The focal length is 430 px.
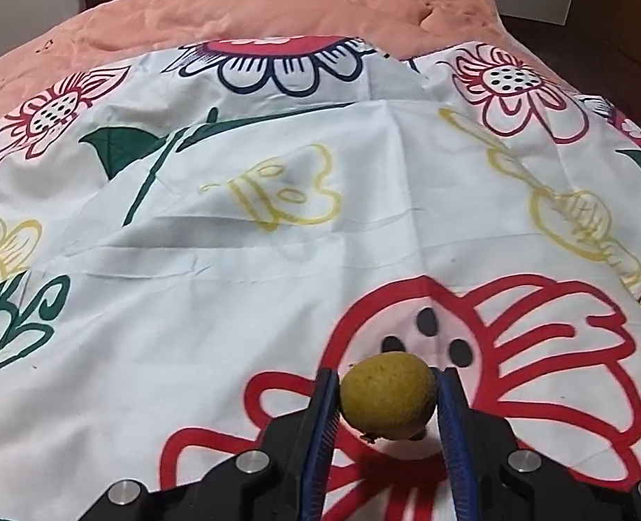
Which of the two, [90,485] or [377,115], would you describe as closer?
[90,485]

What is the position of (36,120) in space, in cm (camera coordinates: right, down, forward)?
(-36.4, -17.4, 43.5)

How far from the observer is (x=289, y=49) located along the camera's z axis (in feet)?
1.220

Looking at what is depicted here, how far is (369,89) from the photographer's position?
36.7 cm

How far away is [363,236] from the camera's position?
21.0cm

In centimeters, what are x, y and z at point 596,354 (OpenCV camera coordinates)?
(11.6, 4.0, 15.2)

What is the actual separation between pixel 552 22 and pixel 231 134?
3556 millimetres

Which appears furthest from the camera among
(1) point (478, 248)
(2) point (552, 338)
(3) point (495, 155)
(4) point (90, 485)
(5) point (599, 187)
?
(5) point (599, 187)

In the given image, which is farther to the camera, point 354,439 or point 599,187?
point 599,187

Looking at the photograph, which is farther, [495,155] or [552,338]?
[495,155]

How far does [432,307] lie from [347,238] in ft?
0.180

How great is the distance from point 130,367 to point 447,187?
0.181 meters

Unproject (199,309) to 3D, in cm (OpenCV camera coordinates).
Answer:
(-5.4, 2.1, 18.5)

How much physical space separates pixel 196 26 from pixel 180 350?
0.741 meters

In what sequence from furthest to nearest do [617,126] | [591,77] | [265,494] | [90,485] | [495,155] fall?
[591,77], [617,126], [495,155], [90,485], [265,494]

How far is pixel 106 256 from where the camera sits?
0.195m

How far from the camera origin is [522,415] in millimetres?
146

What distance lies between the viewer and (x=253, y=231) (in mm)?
213

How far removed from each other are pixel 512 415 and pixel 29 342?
0.700 ft

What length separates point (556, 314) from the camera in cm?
16.9

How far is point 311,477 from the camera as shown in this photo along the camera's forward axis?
78 millimetres

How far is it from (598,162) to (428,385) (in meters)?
0.389

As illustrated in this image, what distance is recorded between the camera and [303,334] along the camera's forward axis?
18.1cm
